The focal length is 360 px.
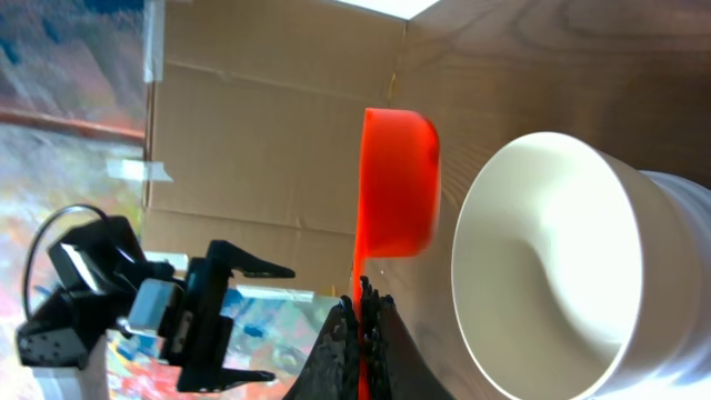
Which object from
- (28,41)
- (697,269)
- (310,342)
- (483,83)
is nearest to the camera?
(697,269)

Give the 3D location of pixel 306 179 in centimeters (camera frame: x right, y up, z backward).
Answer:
(-12.8, 5.2, -100.5)

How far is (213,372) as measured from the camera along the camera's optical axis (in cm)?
32.1

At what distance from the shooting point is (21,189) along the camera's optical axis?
0.914 m

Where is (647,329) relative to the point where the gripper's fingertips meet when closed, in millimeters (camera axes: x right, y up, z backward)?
(131, -23, -63)

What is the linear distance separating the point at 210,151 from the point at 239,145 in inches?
3.03

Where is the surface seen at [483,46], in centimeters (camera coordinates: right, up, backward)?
(19.2, 22.2, -52.3)

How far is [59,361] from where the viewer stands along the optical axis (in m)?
0.362

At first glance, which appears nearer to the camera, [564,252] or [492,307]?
[564,252]

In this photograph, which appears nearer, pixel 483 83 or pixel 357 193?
pixel 483 83

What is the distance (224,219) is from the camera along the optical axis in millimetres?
1005

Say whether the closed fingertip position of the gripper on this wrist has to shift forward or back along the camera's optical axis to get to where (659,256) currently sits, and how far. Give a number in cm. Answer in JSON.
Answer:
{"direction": "forward", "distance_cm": 6.7}

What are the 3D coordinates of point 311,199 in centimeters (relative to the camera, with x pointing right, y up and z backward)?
(-11.5, -0.4, -102.6)

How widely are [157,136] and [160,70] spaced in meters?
0.162

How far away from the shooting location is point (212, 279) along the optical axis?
1.177ft

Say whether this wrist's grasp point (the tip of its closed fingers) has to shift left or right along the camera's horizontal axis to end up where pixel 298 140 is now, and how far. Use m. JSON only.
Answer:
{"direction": "left", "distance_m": 0.144}

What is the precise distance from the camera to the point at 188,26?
0.851 metres

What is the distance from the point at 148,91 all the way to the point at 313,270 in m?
0.653

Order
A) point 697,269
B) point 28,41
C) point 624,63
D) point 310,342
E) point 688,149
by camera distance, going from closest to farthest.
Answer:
point 697,269 < point 688,149 < point 624,63 < point 28,41 < point 310,342

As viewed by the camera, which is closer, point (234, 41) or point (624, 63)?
point (624, 63)

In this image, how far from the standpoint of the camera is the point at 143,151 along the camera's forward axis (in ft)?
3.034

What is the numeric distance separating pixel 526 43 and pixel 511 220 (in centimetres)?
24.7

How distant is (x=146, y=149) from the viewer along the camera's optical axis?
92.4cm

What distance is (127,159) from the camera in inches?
36.44

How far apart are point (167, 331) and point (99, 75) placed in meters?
0.820

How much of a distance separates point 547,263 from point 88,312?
1.426ft

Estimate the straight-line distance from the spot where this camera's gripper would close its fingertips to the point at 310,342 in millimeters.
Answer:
1170
